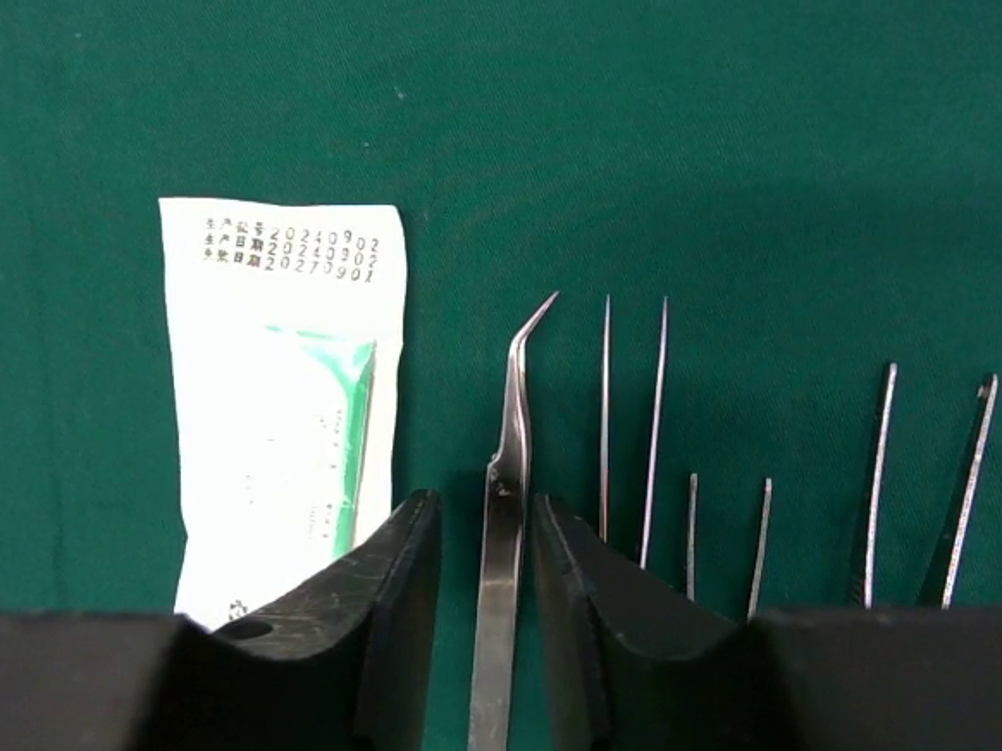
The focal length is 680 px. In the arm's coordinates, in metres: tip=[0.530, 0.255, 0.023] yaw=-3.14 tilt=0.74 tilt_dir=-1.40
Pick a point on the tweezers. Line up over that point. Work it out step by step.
Tweezers: pixel (508, 472)
Going straight down, the gripper lands at: (480, 485)
Error right in the picture ≈ 0.006 m
Error up in the picture ≈ 0.003 m
Picture right, in the arm's axes = (cos(yaw), sin(yaw)) = (cos(-3.14), sin(-3.14)) = (-1.000, -0.002)
Picture up, in the arm's axes = (-sin(yaw), cos(yaw)) = (0.002, -1.000)
Move = error right × picture right + error up × picture up = 0.006 × (-1.000, -0.002) + 0.003 × (0.002, -1.000) = (-0.006, -0.003) m
Target = tip + move = (0.530, 0.255) + (-0.006, -0.003) = (0.524, 0.252) m
Length of the move = √((-0.006)² + (-0.003)²) = 0.007 m
Lined up before the move (within 0.02 m)? 0.007 < 0.02, so yes
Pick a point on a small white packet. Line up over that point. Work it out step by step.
Small white packet: pixel (286, 297)
Going straight down, the gripper lands at: (480, 485)
Error right in the picture ≈ -0.046 m
Error up in the picture ≈ 0.043 m
Picture right, in the arm's axes = (cos(yaw), sin(yaw)) = (cos(-3.14), sin(-3.14)) = (-1.000, -0.002)
Picture up, in the arm's axes = (-sin(yaw), cos(yaw)) = (0.002, -1.000)
Move = error right × picture right + error up × picture up = -0.046 × (-1.000, -0.002) + 0.043 × (0.002, -1.000) = (0.046, -0.043) m
Target = tip + move = (0.530, 0.255) + (0.046, -0.043) = (0.576, 0.212) m
Length of the move = √(0.046² + (-0.043)²) = 0.063 m
Lined up before the move (within 0.02 m)? 0.063 ≥ 0.02, so no
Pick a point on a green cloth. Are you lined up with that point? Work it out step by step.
Green cloth: pixel (810, 171)
Going straight down, the gripper lands at: (480, 485)
Error right in the picture ≈ 0.069 m
Error up in the picture ≈ 0.070 m
Picture right, in the arm's axes = (cos(yaw), sin(yaw)) = (cos(-3.14), sin(-3.14)) = (-1.000, -0.002)
Picture up, in the arm's axes = (-sin(yaw), cos(yaw)) = (0.002, -1.000)
Move = error right × picture right + error up × picture up = 0.069 × (-1.000, -0.002) + 0.070 × (0.002, -1.000) = (-0.069, -0.070) m
Target = tip + move = (0.530, 0.255) + (-0.069, -0.070) = (0.461, 0.185) m
Length of the move = √((-0.069)² + (-0.070)²) = 0.098 m
Lined up (within 0.02 m)? 0.098 ≥ 0.02, so no
